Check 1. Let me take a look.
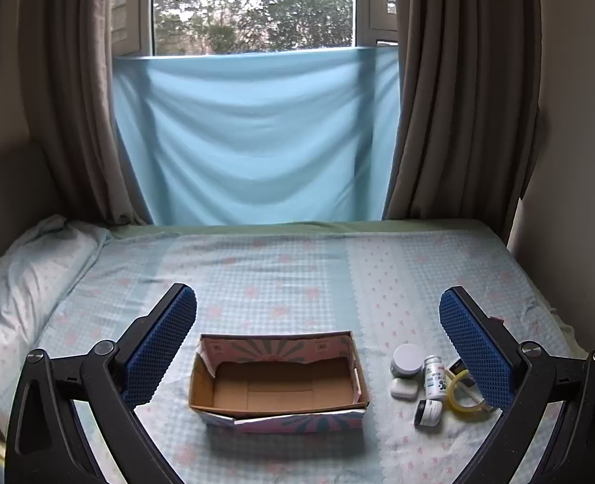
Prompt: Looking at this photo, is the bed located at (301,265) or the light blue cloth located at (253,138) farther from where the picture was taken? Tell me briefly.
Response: The light blue cloth is the more distant one.

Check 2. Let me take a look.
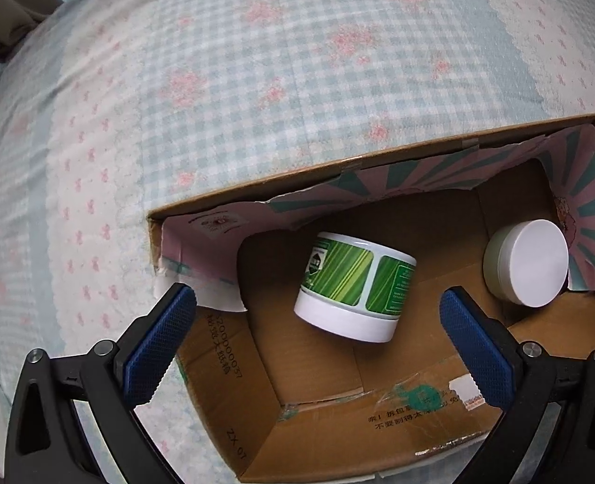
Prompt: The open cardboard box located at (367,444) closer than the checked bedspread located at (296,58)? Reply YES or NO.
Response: YES

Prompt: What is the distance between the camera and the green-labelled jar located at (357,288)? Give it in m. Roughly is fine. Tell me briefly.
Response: Looks like 0.16 meters.

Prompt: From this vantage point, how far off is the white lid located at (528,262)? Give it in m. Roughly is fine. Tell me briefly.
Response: I'd estimate 0.16 meters.

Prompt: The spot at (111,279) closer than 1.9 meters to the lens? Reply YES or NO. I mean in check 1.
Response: YES

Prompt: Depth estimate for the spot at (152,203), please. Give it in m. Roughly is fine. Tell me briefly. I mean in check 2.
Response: The camera is 0.24 meters from the spot at (152,203).

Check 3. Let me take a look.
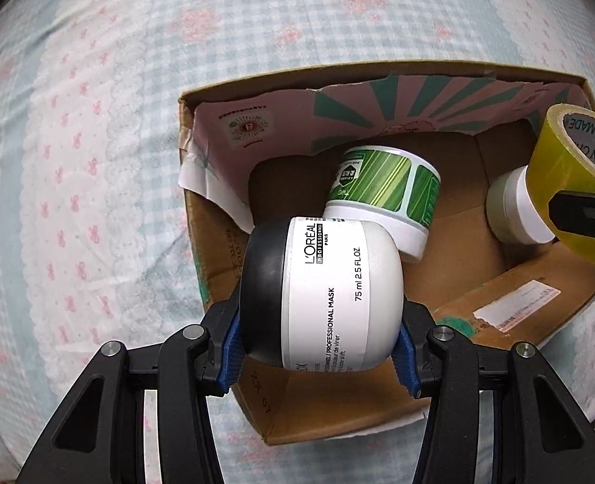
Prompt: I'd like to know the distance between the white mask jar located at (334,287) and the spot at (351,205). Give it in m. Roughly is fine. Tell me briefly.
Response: The distance is about 0.09 meters.

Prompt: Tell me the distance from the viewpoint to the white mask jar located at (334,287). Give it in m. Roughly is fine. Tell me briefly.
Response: Somewhere near 0.08 meters.

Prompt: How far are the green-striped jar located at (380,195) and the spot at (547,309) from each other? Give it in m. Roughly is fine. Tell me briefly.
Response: ~0.14 meters

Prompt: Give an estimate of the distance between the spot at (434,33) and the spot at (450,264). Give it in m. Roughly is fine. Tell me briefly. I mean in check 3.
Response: ~0.23 meters

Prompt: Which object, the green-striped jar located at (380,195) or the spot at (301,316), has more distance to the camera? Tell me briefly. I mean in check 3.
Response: The green-striped jar located at (380,195), it's more distant.

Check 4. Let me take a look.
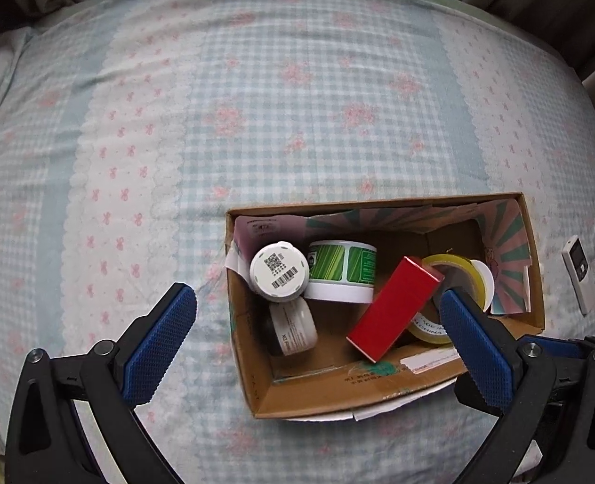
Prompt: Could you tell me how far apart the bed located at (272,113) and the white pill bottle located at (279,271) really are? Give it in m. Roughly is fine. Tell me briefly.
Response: 0.23 meters

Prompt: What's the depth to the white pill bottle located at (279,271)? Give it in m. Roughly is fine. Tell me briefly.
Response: About 0.21 meters.

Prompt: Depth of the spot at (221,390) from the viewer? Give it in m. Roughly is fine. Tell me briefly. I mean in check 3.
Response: 0.07 meters or so.

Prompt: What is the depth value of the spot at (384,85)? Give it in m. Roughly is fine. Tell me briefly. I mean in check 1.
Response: Depth: 0.95 meters.

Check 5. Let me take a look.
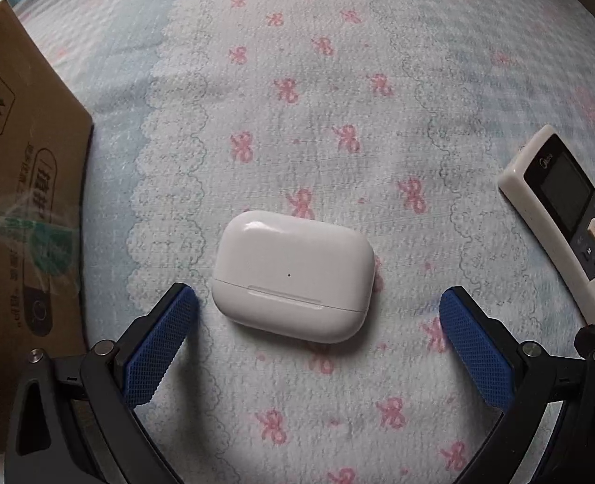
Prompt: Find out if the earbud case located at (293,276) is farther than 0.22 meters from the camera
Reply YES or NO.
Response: NO

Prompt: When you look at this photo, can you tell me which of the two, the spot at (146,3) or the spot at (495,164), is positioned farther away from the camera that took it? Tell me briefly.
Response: The spot at (146,3).

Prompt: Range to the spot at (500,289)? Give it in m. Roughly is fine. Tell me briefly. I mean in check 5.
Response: Depth: 0.10 meters.

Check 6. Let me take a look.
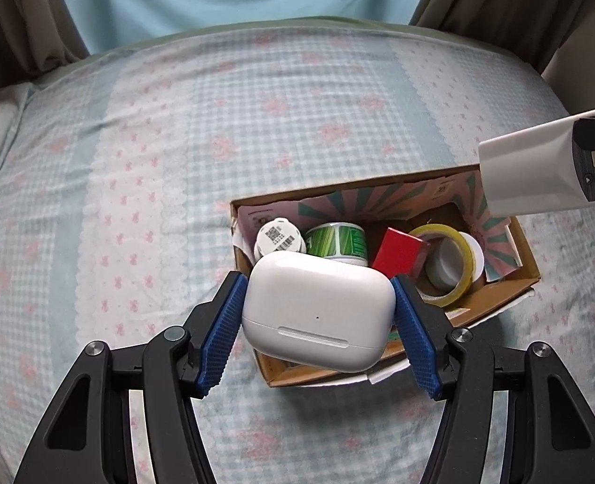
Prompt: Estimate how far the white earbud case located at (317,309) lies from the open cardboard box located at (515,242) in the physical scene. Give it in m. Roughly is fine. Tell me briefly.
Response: I get 0.31 meters.

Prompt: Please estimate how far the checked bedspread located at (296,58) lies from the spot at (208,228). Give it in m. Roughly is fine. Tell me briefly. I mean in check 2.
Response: Around 0.18 meters.

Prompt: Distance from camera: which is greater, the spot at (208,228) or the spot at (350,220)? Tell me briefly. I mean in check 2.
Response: The spot at (350,220) is further.

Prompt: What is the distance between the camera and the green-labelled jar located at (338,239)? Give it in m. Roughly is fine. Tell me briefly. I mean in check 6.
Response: Maybe 0.29 meters.

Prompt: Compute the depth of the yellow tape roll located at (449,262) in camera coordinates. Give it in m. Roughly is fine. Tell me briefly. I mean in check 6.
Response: Somewhere near 0.30 meters.

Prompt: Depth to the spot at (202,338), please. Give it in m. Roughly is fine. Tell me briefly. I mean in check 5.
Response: 0.11 meters.

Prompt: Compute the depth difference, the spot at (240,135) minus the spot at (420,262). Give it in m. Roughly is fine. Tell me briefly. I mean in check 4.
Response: Looks like 0.08 meters.

